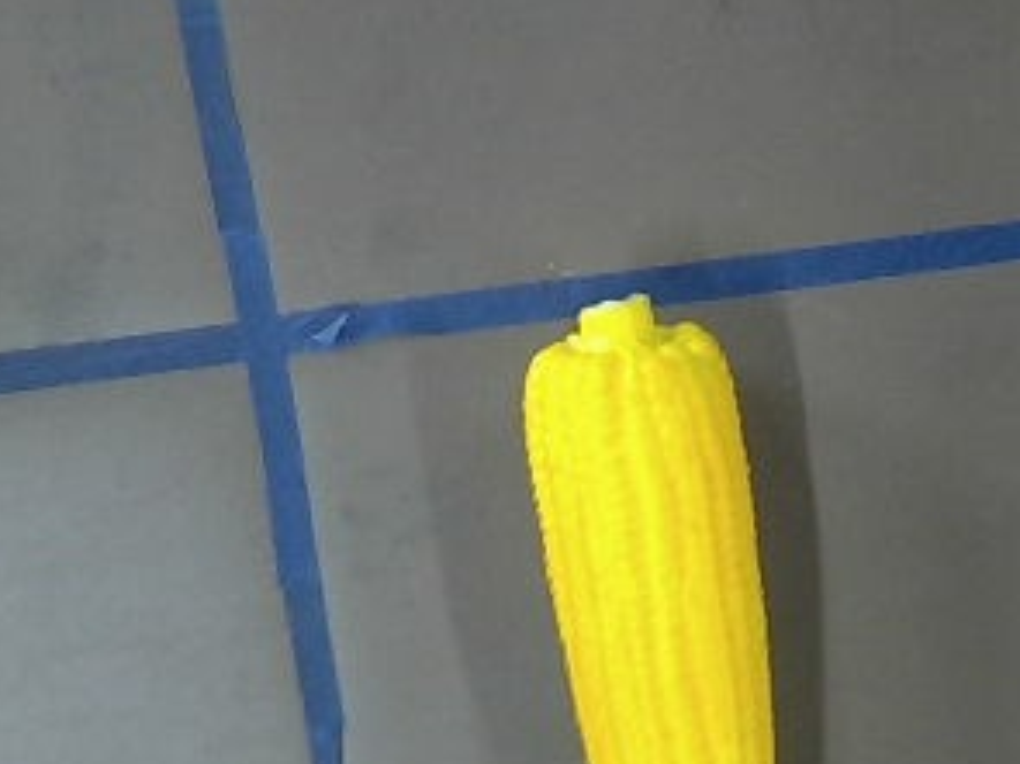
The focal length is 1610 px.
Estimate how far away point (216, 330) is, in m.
0.40
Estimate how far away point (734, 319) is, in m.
0.40
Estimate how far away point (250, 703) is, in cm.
41.3
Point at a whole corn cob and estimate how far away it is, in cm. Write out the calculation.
Location: (634, 440)
Opposite edges: (571, 683), (766, 652)
Span in the image = sqrt((766 - 571)^2 + (683 - 652)^2) = 197 px
Real span ≈ 4.7 cm
Distance from the camera = focal length * real span / span in the image = 1610 * 4.7 / 197 = 38.4 cm
